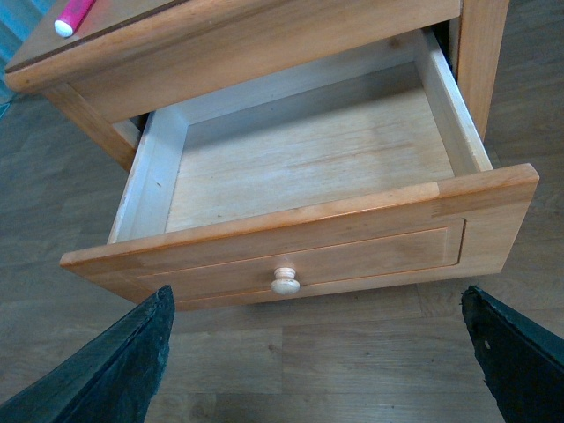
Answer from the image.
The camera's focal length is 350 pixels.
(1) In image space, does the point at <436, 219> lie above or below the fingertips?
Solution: Above.
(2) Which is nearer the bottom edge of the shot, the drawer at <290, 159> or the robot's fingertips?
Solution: The robot's fingertips.
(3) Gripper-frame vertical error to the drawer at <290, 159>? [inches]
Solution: 3.4 in down.
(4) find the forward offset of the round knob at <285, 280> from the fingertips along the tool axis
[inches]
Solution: 6.0 in.
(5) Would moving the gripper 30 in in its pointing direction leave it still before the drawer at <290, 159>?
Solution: No.
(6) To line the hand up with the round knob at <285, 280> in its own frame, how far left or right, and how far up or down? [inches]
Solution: 0.3 in left, then 4.9 in down.
